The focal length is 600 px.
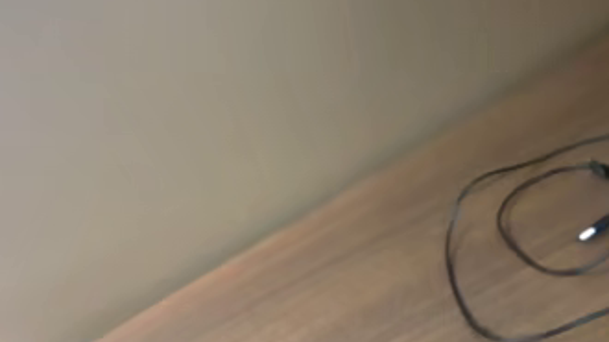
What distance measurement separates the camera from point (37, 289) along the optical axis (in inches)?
27.31

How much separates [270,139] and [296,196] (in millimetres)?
83

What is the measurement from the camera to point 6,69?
0.581 metres

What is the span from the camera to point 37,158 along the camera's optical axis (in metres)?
0.626

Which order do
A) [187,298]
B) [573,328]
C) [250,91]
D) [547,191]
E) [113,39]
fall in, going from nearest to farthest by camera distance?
1. [573,328]
2. [547,191]
3. [113,39]
4. [250,91]
5. [187,298]

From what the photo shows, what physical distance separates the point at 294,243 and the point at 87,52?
29.3 centimetres

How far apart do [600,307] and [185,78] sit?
438 millimetres

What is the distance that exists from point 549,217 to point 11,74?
51.9 cm

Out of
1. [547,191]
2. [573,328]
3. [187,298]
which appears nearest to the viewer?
[573,328]

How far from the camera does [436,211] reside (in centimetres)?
60.5

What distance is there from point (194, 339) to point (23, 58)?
0.326m

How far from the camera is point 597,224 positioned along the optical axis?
48.6 centimetres

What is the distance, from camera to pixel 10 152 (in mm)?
617

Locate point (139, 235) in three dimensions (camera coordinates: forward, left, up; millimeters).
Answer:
(694, 187, -74)

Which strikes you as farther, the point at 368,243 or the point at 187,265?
the point at 187,265

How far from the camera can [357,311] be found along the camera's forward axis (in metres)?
0.552

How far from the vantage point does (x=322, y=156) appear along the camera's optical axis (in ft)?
2.307

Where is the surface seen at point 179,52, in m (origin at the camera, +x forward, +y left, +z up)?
(0.611, 0.125, 0.119)

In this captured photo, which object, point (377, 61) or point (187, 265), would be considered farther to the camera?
point (187, 265)

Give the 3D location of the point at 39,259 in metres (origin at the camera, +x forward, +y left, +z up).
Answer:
(0.678, 0.292, -0.098)

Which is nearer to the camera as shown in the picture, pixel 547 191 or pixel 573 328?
pixel 573 328

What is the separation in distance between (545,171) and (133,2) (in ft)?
1.411

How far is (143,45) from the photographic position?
0.600m
